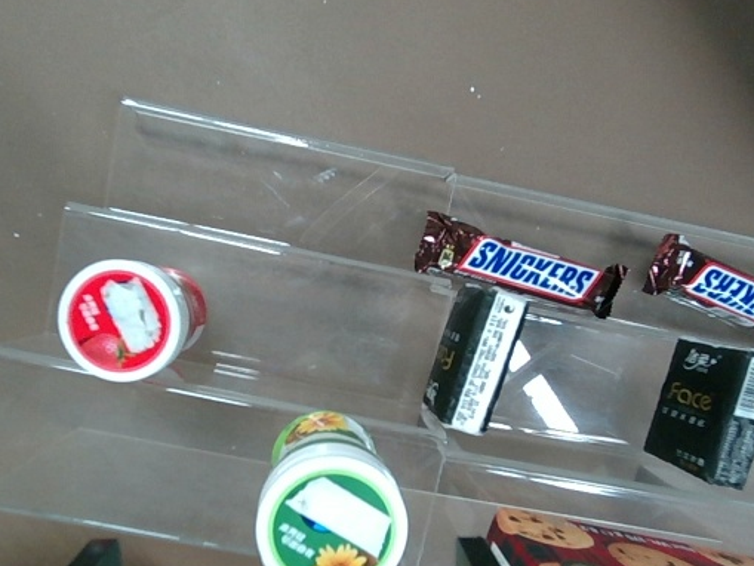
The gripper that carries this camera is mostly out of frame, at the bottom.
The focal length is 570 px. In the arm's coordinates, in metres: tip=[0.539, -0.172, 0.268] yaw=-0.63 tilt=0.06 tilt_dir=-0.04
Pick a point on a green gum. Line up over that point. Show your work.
Green gum: at (334, 517)
Spot straight below the gripper: (293, 484)
Gap right in the picture ~ 0.015 m
Gap up in the picture ~ -0.014 m
Picture right, in the arm's axes = (cos(yaw), sin(yaw)) = (cos(-0.63), sin(-0.63)) = (0.808, -0.589)
Picture up, in the arm's axes = (-sin(yaw), cos(yaw)) = (0.589, 0.808)
Move = gap right * picture right + gap up * picture up = 0.015 * (0.808, -0.589) + (-0.014) * (0.589, 0.808) = (0.004, -0.020) m
Target = tip + move = (0.539, -0.172) + (0.004, -0.020) = (0.543, -0.192) m
Length of the move = sqrt(0.004**2 + (-0.020)**2) = 0.02040 m
Lined up to begin with (within 0.02 m)? 0.02040 >= 0.02, so no
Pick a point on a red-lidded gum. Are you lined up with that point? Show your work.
Red-lidded gum: at (129, 320)
Spot straight below the gripper: (293, 484)
Gap right in the picture ~ -0.071 m
Gap up in the picture ~ 0.058 m
Picture right, in the arm's axes = (cos(yaw), sin(yaw)) = (cos(-0.63), sin(-0.63)) = (0.808, -0.589)
Picture up, in the arm's axes = (-sin(yaw), cos(yaw)) = (0.589, 0.808)
Move = gap right * picture right + gap up * picture up = -0.071 * (0.808, -0.589) + 0.058 * (0.589, 0.808) = (-0.023, 0.089) m
Target = tip + move = (0.539, -0.172) + (-0.023, 0.089) = (0.516, -0.083) m
Length of the move = sqrt((-0.023)**2 + 0.089**2) = 0.092 m
Lined up (within 0.02 m)? 0.092 >= 0.02, so no
